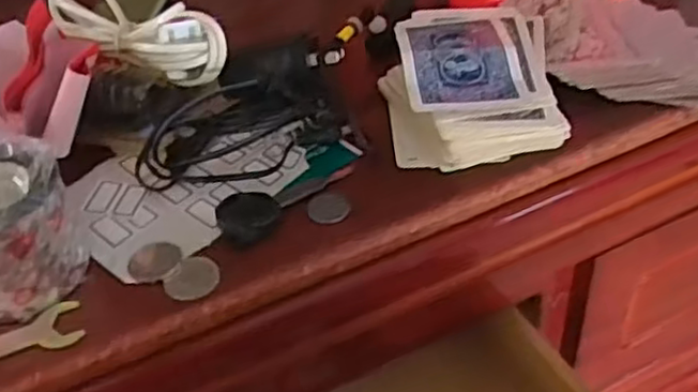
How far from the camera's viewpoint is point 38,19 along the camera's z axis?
40.0 cm

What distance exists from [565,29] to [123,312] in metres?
0.267

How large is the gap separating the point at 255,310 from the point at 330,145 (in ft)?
0.342

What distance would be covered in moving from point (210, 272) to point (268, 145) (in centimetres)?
8.6

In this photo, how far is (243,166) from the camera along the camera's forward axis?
385 millimetres

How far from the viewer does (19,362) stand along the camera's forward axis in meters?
0.302

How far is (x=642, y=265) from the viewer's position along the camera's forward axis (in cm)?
70.6

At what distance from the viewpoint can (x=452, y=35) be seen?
1.285 feet

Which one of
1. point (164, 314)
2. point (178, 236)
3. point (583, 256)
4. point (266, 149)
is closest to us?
point (164, 314)

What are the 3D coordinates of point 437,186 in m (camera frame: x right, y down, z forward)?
(0.043, -0.005, 0.370)

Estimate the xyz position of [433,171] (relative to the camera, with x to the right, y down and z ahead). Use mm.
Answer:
(42, -12, 377)

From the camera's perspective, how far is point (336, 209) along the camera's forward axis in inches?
14.06

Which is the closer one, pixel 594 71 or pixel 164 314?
pixel 164 314

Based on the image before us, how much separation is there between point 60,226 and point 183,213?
0.064 m

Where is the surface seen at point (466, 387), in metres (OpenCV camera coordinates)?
(0.081, 0.132, 0.530)

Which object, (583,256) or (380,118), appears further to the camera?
(583,256)

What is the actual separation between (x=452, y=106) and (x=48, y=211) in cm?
18.7

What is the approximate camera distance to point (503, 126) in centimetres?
35.5

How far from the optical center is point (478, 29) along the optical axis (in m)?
0.397

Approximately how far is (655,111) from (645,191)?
0.076 meters

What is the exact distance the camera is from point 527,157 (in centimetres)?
37.7

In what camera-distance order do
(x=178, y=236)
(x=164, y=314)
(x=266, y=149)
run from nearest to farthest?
1. (x=164, y=314)
2. (x=178, y=236)
3. (x=266, y=149)
